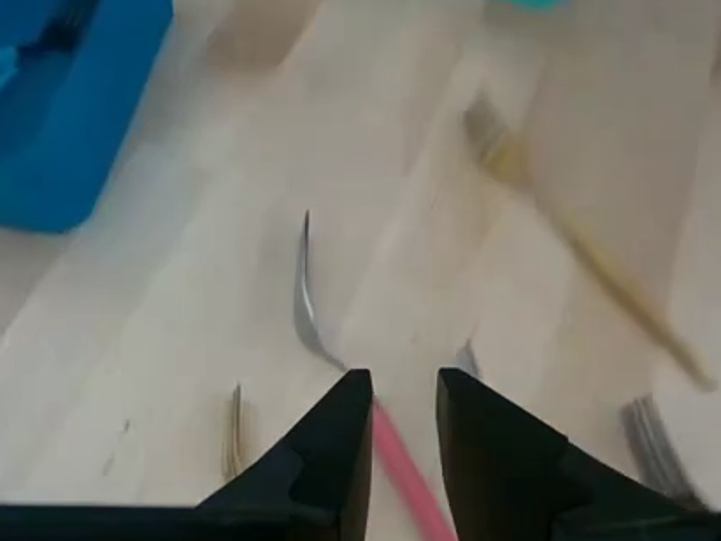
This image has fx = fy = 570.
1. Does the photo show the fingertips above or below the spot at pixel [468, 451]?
above
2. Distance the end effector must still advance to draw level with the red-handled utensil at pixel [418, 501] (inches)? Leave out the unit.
3.4
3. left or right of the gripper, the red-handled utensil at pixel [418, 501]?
right
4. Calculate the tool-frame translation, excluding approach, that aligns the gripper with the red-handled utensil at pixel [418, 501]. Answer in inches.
right by 0.7, down by 3.9
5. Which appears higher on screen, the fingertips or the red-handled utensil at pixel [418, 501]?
the fingertips
